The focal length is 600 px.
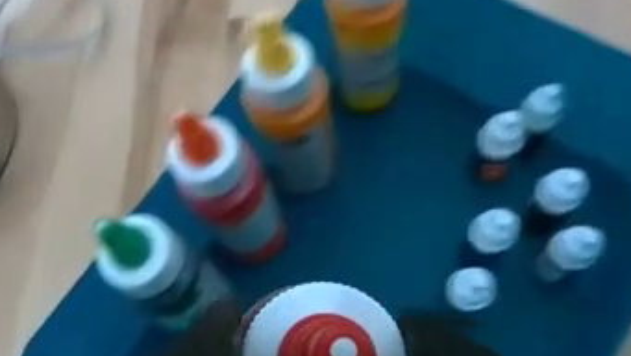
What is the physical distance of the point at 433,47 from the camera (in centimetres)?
31.9

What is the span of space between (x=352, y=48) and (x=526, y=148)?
0.106 meters

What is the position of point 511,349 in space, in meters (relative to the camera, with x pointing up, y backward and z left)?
(-0.079, -0.279, -0.090)

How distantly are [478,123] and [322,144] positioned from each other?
97 millimetres

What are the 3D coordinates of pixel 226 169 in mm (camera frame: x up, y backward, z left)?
(3, -216, 33)

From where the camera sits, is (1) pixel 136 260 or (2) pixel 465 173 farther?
(2) pixel 465 173

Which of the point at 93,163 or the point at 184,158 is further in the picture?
the point at 93,163

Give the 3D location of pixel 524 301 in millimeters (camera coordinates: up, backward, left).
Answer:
(-58, -287, -98)

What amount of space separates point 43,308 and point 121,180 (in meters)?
0.081

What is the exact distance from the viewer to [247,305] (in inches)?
11.62

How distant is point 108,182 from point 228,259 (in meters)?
0.088

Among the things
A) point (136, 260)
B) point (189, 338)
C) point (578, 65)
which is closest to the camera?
point (189, 338)

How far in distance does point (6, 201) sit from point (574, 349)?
0.309 meters

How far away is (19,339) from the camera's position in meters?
0.302

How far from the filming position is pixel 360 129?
32.8cm

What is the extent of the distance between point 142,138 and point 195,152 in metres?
0.144

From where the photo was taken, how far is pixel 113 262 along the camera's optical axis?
19.9 centimetres

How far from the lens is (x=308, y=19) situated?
0.290m

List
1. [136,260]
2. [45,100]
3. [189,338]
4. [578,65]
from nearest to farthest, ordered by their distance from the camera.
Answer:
[189,338] → [136,260] → [578,65] → [45,100]

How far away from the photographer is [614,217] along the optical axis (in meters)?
0.298

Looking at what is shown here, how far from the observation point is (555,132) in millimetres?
315

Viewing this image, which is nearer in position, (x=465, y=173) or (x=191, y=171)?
(x=191, y=171)

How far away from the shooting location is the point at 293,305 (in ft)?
0.324
